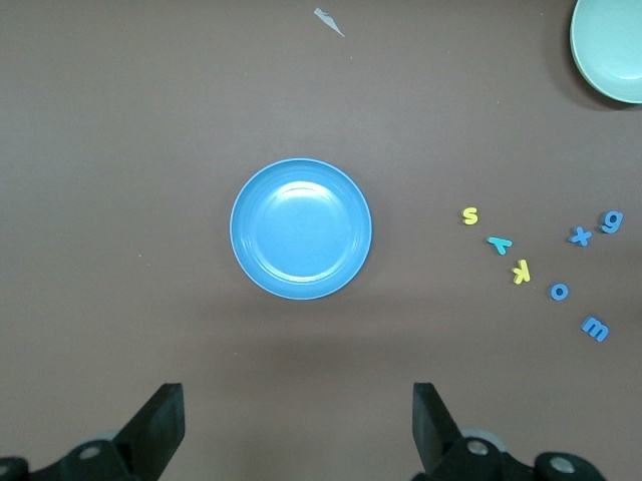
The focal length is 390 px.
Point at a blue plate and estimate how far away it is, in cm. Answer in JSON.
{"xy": [302, 228], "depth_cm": 56.0}
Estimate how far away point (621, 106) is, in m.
0.55
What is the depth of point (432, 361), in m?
0.58
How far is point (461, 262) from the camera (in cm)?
57.0
